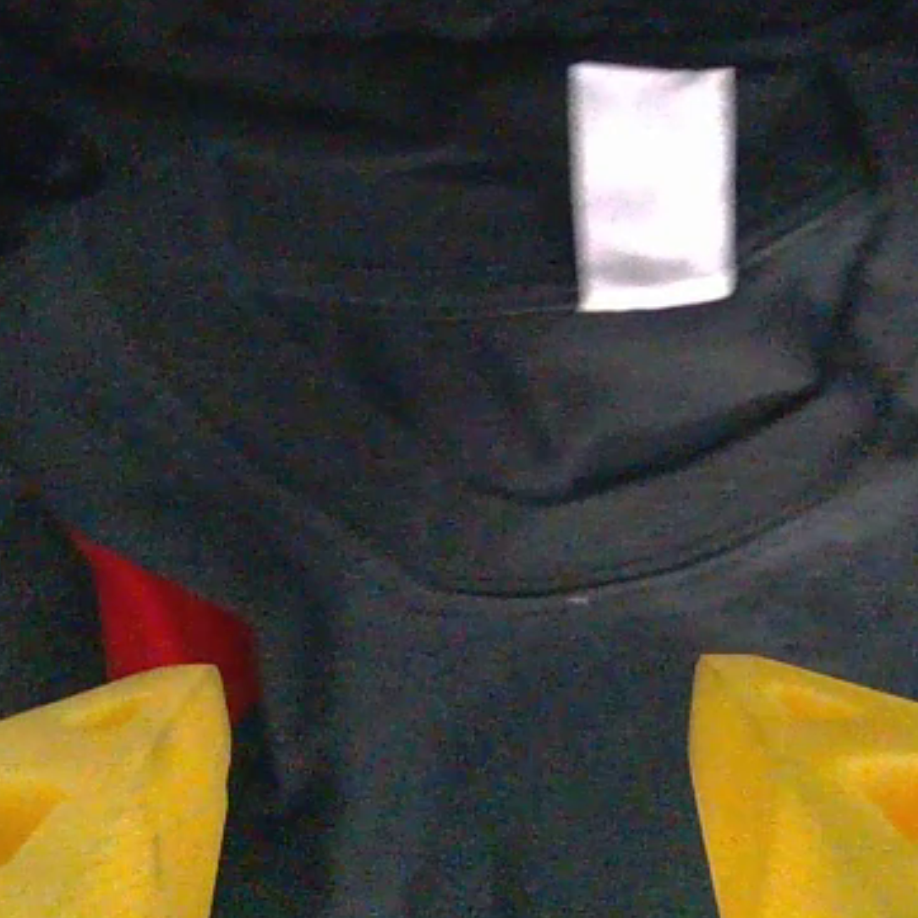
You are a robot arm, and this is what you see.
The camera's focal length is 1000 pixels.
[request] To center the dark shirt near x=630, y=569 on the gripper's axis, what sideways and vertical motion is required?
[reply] 0.035 meters right / 0.053 meters down
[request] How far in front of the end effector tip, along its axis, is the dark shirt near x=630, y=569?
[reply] 0.088 meters
